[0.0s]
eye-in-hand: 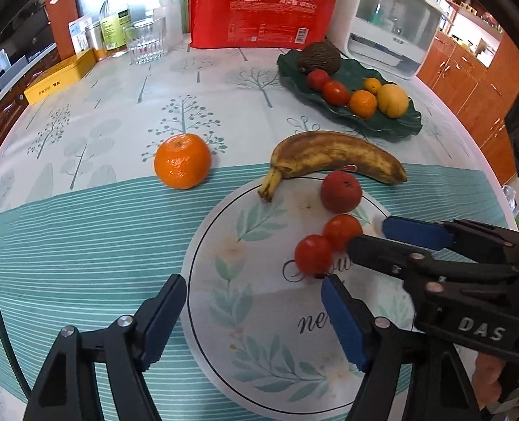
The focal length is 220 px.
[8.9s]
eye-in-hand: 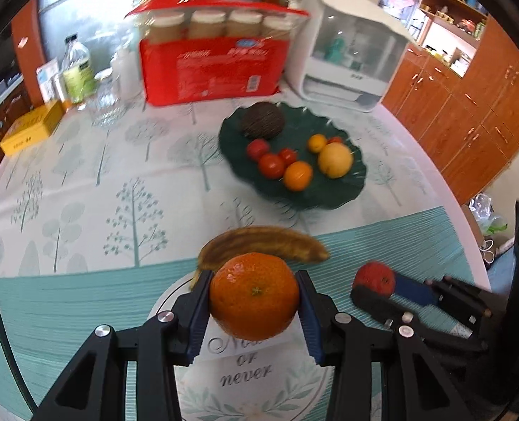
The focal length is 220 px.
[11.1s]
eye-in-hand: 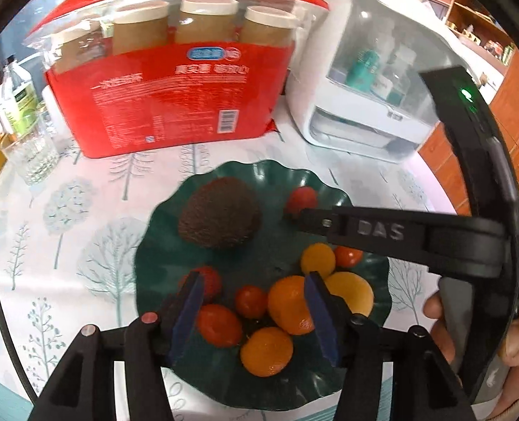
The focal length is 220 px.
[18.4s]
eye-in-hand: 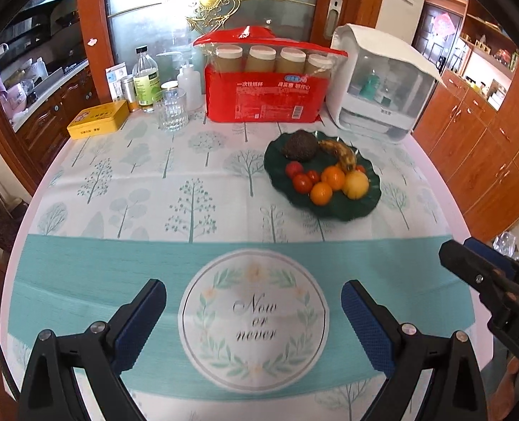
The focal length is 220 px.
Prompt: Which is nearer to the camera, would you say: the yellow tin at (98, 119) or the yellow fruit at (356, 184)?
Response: The yellow fruit.

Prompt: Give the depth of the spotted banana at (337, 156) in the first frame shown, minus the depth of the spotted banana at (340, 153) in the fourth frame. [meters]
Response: -0.200 m.

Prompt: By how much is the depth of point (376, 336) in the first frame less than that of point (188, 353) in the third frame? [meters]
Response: 0.069 m.

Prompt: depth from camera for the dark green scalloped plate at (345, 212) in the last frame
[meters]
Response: 0.367 m.

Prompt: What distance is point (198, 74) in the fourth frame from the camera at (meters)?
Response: 0.471 m.

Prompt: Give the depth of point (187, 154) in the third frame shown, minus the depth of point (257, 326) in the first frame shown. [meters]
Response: 0.138 m.

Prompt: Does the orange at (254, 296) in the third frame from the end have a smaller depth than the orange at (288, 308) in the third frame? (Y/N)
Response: Y.

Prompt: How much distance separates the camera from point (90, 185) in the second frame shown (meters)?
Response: 0.253 m.

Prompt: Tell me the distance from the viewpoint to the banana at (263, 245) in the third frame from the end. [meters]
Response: 0.220 m.

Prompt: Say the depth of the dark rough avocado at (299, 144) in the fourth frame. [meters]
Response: 0.402 m.

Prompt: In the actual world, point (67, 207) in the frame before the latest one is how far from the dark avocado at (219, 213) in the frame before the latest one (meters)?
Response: 0.203 m.

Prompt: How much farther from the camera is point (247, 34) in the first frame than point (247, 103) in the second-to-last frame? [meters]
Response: 0.076 m.

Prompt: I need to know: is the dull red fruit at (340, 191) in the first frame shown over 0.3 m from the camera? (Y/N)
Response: N.

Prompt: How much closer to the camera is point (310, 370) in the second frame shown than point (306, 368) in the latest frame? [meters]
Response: 0.045 m.

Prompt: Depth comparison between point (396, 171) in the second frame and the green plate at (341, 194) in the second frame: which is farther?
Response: Point (396, 171) in the second frame.

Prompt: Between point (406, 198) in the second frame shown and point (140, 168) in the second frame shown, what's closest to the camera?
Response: Point (140, 168) in the second frame shown.

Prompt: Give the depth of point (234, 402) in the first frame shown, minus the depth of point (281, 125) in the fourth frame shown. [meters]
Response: -0.420 m.

